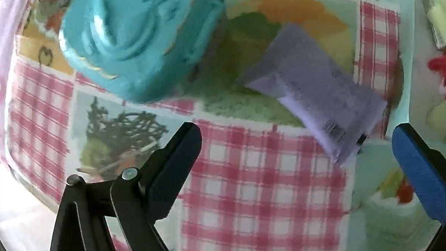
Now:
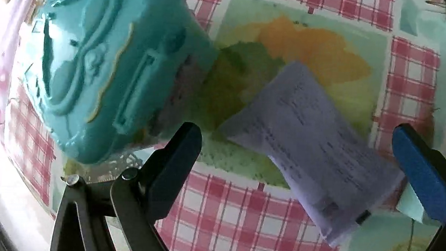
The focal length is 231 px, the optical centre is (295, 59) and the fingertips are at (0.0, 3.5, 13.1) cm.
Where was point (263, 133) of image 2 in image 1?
[276, 74]
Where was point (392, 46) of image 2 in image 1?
[361, 8]
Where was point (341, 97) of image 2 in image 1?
[327, 48]
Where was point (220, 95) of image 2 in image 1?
[234, 56]
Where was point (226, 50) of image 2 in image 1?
[233, 21]
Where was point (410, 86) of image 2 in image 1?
[379, 37]
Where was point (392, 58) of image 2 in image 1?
[361, 17]
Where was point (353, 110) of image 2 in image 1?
[338, 57]
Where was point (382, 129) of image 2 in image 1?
[362, 70]
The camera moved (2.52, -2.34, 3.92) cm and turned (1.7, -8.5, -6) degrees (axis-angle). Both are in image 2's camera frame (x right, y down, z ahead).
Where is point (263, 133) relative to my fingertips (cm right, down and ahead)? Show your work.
In image 1: (276, 74)
Lens distortion: small
Without the rotation = (276, 74) rotated by (-1.7, 8.5, 6) degrees = (308, 81)
Parallax in y = 81 - 133 = -52 px
Pixels from centre = 81 - 59 = 22 px
Depth = (focal length · move down - pixels from centre · move ahead) / parallax = (231 · (-2.34) - 22 · 3.92) / (-52) = (-540.54 - 86.24) / (-52) = -626.78 / (-52) = 12.1 cm
Right of the camera ≈ -1.8 cm
Down from the camera ≈ 4.0 cm
From the fingertips = (right, down, depth) - fingertips = (-1.8, 4.0, 12.1) - (0.0, 3.5, 13.1) = (-1.8, 0.5, -1.0) cm
Is that point where the fingertips would close? yes
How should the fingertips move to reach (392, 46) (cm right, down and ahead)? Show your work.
In image 1: (361, 8)
Lens distortion: too large to triangulate
Estimated depth ≈ 15.6 cm
Right of the camera ≈ 7.0 cm
Down from the camera ≈ -1.0 cm
From the fingertips = (right, down, depth) - fingertips = (7.0, -1.0, 15.6) - (0.0, 3.5, 13.1) = (7.0, -4.5, 2.5) cm
Is that point where the fingertips would close? no
